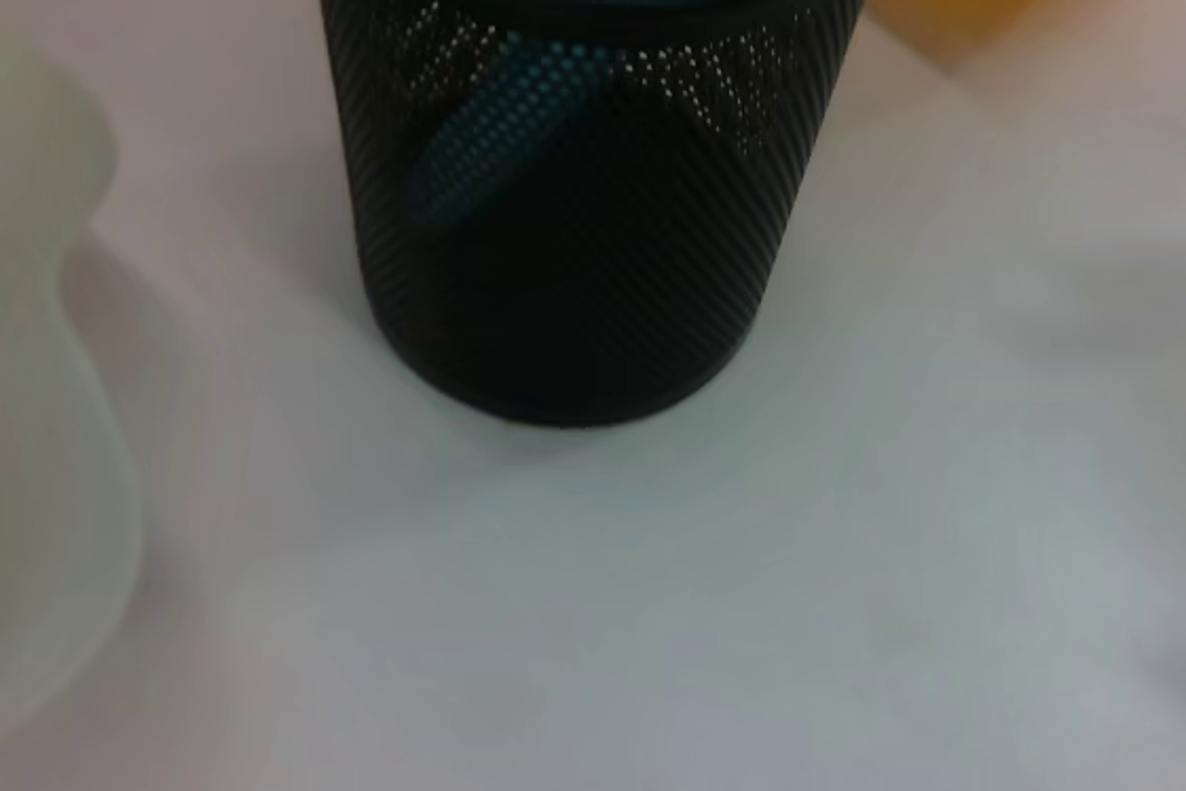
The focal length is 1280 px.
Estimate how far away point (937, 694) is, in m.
0.22
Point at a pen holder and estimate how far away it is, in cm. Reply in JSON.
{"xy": [580, 159], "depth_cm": 17.8}
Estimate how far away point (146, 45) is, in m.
0.26
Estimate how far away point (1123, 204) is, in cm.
27.8
